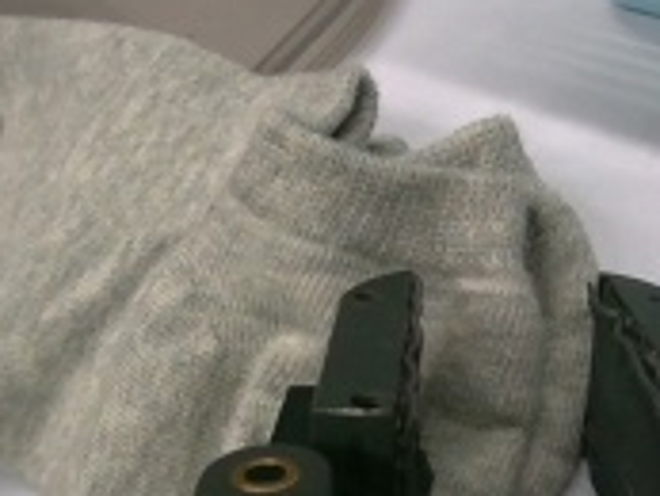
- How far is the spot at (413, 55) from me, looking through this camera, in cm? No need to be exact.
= 17
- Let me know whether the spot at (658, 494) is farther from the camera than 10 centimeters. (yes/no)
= no
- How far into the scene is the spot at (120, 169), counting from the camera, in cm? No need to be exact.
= 14
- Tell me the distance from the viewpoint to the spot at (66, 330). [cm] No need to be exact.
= 12
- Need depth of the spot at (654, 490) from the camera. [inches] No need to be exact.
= 3
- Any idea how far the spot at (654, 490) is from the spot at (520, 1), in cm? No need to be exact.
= 12
